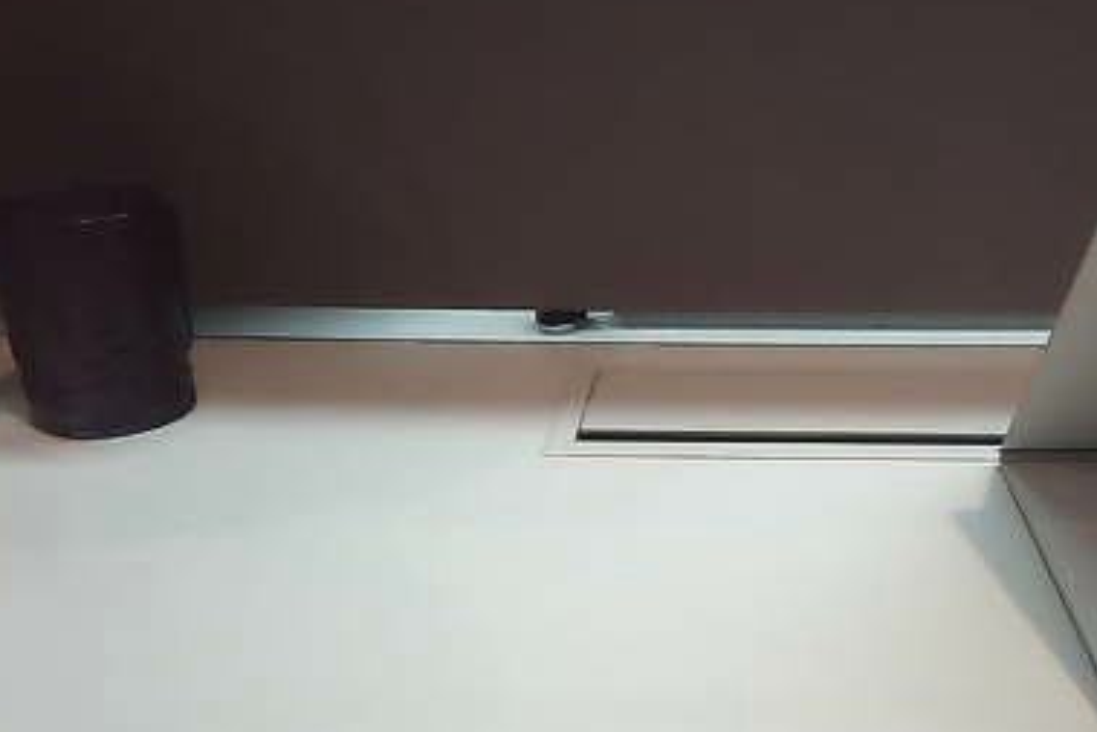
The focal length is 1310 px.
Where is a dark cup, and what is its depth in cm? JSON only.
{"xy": [91, 311], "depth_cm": 58.9}
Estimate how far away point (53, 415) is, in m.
0.61
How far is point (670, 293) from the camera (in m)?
0.70
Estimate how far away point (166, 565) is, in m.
0.50
